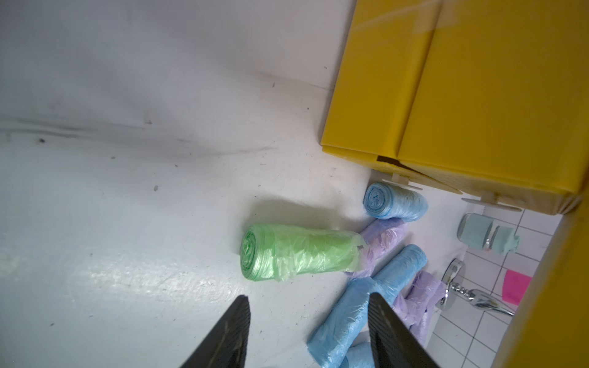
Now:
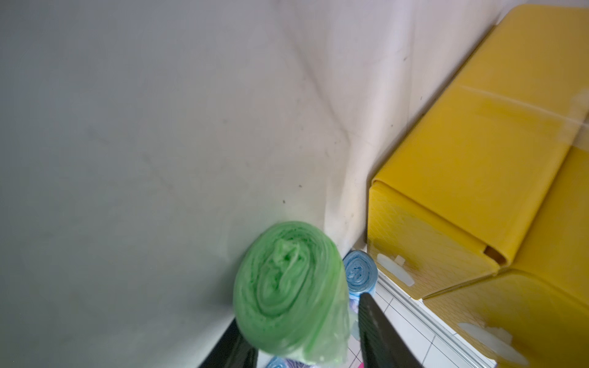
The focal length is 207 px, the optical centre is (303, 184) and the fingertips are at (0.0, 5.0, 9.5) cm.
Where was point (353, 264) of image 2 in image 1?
[372, 195]
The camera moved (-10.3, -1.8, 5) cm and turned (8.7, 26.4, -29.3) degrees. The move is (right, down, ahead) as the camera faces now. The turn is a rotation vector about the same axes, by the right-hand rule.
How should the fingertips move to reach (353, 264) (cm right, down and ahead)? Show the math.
Same point in image 1: (372, 195)
Lens distortion: small
Without the rotation = (372, 195) rotated by (-8.7, -26.4, 29.3) degrees = (256, 234)
Shift in x = 256 − 353 = -97 px
Pixels from centre = 256 − 303 = -47 px
Depth = (focal length × move right − pixels from centre × move ahead) / shift = (207 × (-10.3) − (-47) × 5) / (-97) = (-2132.1 − (-235)) / (-97) = -1897.1 / (-97) = 19.6 cm
Right of the camera ≈ 4.8 cm
Down from the camera ≈ 7.1 cm
Offset = (right, down, depth) − fingertips = (4.8, 7.1, 19.6) − (0.0, 5.0, 9.5) = (4.8, 2.1, 10.1) cm
Would closing now pinch that exact spot? no
